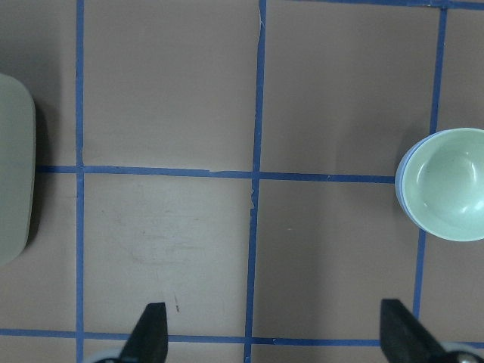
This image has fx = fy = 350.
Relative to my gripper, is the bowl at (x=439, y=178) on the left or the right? right
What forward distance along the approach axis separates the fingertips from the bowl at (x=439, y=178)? ~32.7 cm
